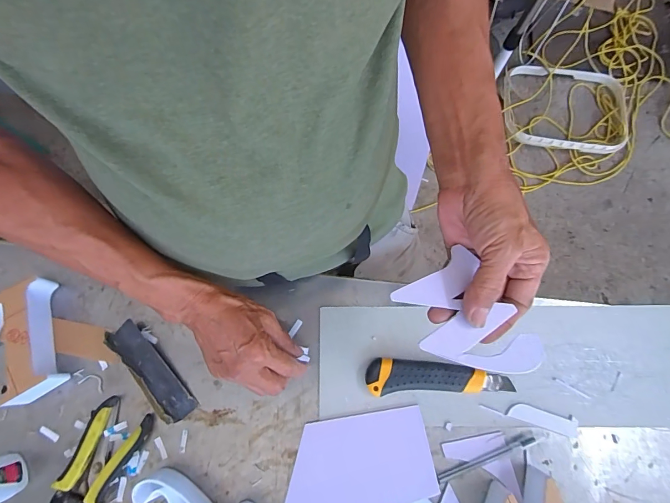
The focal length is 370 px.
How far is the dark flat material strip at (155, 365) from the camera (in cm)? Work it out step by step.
Edges: (119, 327), (185, 417)
Physical size parallel to the image plane ≈ 13.0 cm
Size in pixels = √((185 - 119)² + (417 - 327)²) = 112 px
Distance from the camera = focal length × physical size / size in pixels = 370 × 13.0 / 112 = 42.9 cm
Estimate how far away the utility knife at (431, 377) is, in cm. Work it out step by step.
Edges: (365, 378), (509, 378)
Physical size parallel to the image plane ≈ 16.9 cm
Size in pixels = 509 - 365 = 144 px
Distance from the camera = focal length × physical size / size in pixels = 370 × 16.9 / 144 = 43.4 cm
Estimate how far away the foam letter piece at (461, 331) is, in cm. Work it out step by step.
Edges: (450, 250), (539, 366)
Physical size parallel to the image plane ≈ 11.7 cm
Size in pixels = √((539 - 450)² + (366 - 250)²) = 146 px
Distance from the camera = focal length × physical size / size in pixels = 370 × 11.7 / 146 = 29.7 cm
